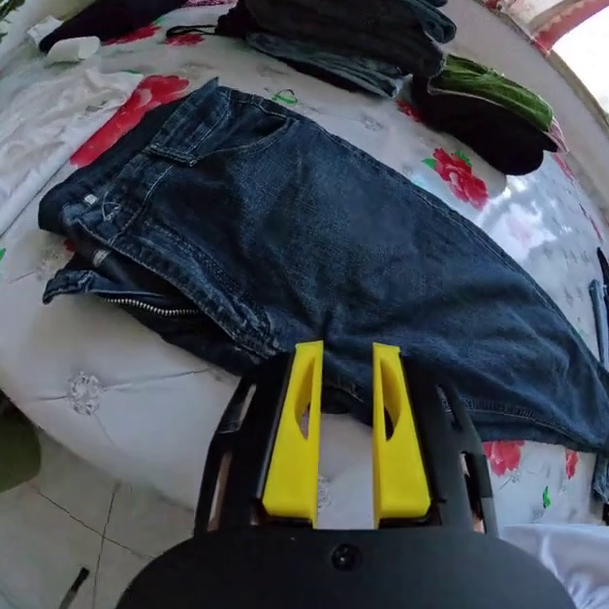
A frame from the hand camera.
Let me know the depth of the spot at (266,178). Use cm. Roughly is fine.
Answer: 24 cm
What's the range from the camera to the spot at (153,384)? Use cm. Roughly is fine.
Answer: 19 cm
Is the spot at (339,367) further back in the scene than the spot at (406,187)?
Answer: no
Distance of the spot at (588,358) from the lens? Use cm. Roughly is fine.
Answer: 35 cm
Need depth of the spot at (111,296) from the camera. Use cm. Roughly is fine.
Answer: 17 cm
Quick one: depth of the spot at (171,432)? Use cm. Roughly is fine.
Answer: 18 cm
